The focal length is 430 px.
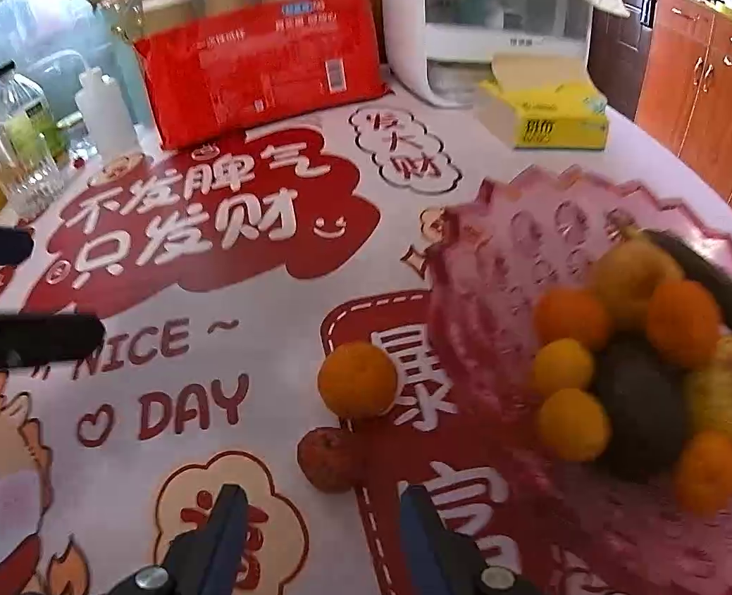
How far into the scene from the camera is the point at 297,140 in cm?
44.6

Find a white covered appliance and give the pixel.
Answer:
[491,5]

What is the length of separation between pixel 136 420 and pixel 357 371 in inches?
5.26

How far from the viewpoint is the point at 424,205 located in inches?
13.69

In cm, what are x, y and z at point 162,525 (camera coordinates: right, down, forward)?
(-10.1, 11.0, 17.3)

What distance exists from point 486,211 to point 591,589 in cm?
20.4

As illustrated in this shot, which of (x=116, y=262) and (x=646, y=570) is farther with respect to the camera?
(x=116, y=262)

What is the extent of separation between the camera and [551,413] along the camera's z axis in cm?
16.7

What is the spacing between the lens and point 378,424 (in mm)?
213

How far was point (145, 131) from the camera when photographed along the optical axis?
1.744 ft

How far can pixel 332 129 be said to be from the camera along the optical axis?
1.516 ft

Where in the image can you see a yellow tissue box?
(551,110)

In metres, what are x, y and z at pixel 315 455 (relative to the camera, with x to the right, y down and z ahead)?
(-0.021, 0.069, 0.177)

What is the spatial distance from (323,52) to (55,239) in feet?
1.187

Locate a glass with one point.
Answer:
[27,180]

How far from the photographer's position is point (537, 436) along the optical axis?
174 mm

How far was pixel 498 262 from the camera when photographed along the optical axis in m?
0.236

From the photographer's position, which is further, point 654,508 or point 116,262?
point 116,262

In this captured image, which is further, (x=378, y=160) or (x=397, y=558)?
(x=378, y=160)

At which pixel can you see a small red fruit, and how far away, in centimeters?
(330, 460), 17.4 centimeters

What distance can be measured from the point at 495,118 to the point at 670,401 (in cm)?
37.1
